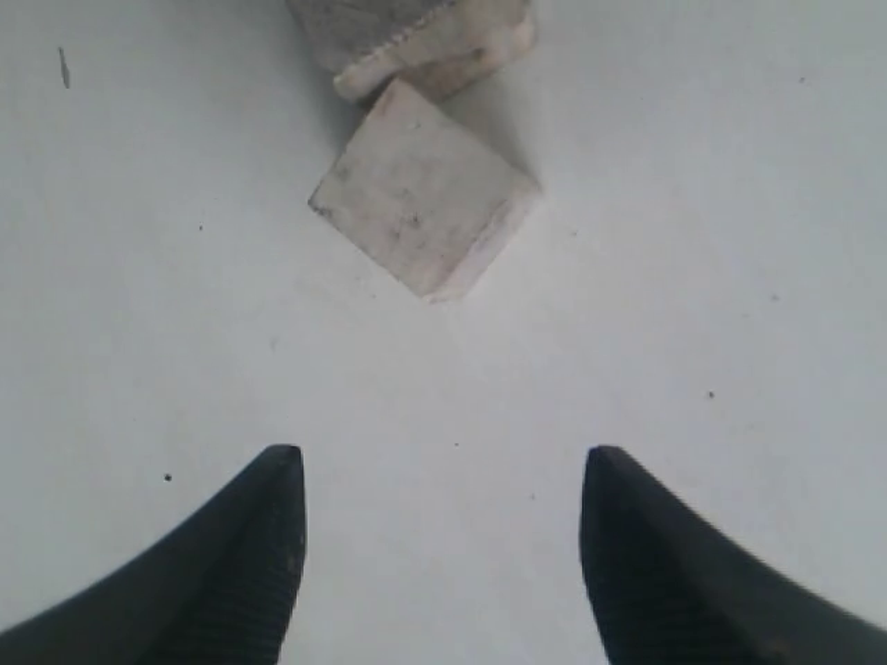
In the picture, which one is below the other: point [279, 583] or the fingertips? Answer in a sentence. Point [279, 583] appears below the fingertips in the picture.
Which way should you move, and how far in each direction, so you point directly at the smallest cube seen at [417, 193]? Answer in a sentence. Shift 0.2 inches left and 1.7 inches up.
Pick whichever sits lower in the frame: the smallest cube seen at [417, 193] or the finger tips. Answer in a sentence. In the frame, the finger tips appear lower than the smallest cube seen at [417, 193].
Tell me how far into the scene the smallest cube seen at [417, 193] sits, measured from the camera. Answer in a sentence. The camera is 6.0 inches from the smallest cube seen at [417, 193].
